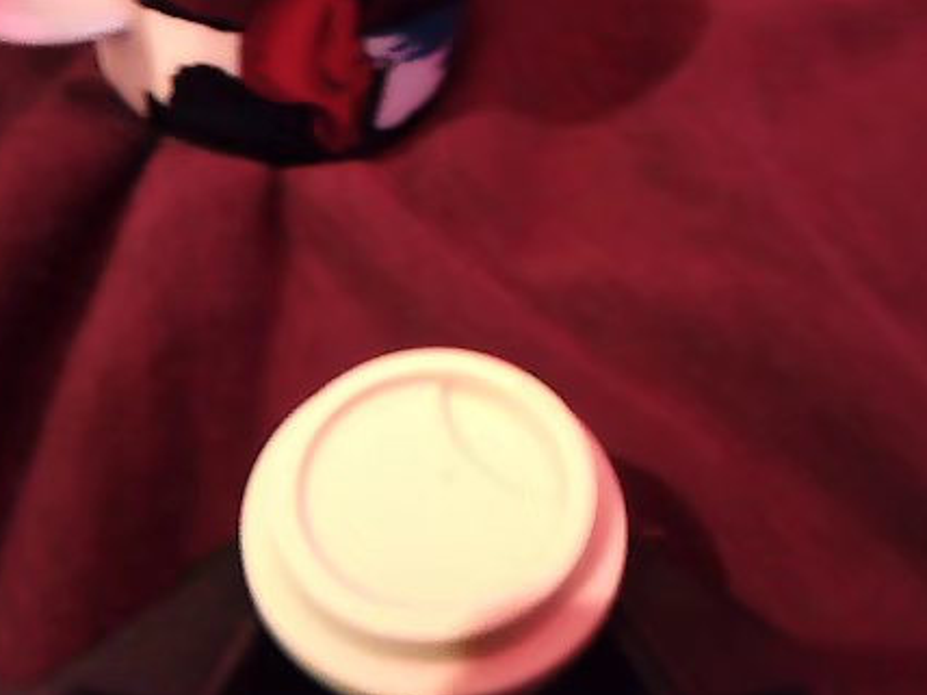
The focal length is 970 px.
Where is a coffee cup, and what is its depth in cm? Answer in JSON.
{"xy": [434, 522], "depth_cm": 8.5}
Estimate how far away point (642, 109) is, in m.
0.202
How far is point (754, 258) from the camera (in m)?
0.171
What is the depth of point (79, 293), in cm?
14.7
